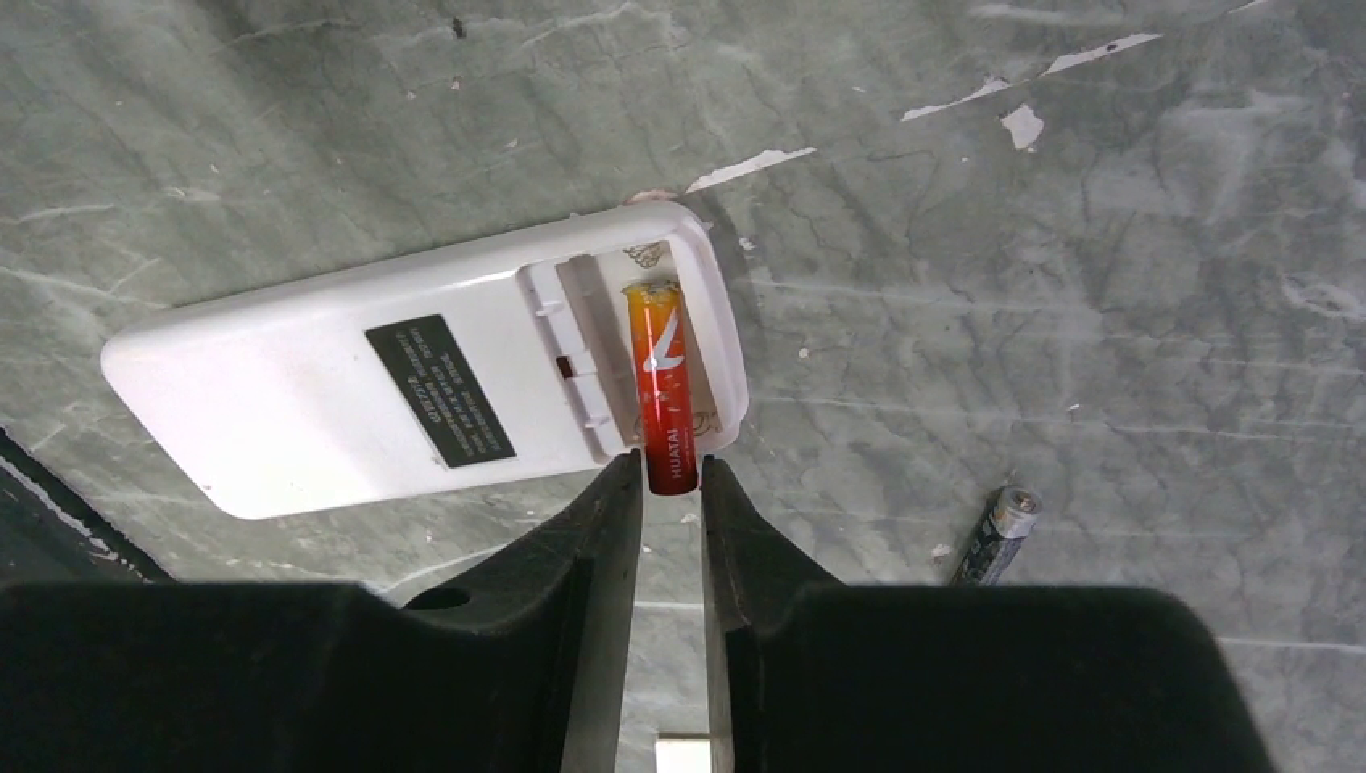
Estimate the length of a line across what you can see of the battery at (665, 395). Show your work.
Actual size ≈ 4.2 cm
Endpoints: (651, 283), (678, 493)
Apparent size = √((678 - 651)² + (493 - 283)²) = 212 px
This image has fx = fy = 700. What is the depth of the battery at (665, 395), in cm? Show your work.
Depth = focal length · actual size / apparent size = 700 · 4.2 / 212 = 13.9 cm
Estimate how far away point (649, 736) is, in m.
0.25
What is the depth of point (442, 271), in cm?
13.0
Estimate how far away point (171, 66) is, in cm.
12.7
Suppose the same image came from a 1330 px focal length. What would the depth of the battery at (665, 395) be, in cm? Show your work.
Depth = focal length · actual size / apparent size = 1330 · 4.2 / 212 = 26.3 cm
